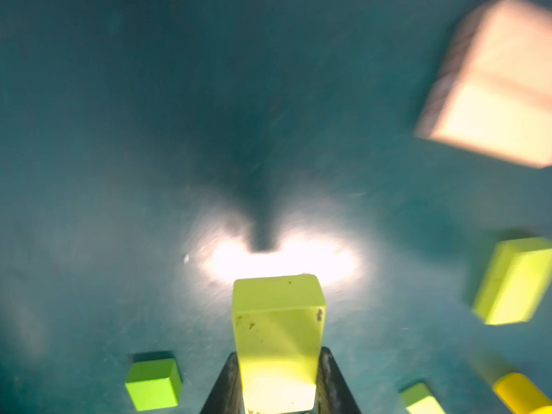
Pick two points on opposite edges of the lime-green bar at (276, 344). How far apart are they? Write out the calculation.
Physical size ~ 3.1 cm
Opposite edges: (236, 348), (321, 341)
Size in the image = sqrt((321 - 236)**2 + (348 - 341)**2) = 85 px
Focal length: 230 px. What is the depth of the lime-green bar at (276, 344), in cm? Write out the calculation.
Distance = focal length * physical size / size in the image = 230 * 3.1 / 85 = 8.4 cm
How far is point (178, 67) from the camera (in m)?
0.106
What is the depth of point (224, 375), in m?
0.079
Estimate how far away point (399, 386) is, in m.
0.223
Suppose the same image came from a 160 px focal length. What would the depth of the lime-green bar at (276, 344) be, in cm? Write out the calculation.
Distance = focal length * physical size / size in the image = 160 * 3.1 / 85 = 5.8 cm
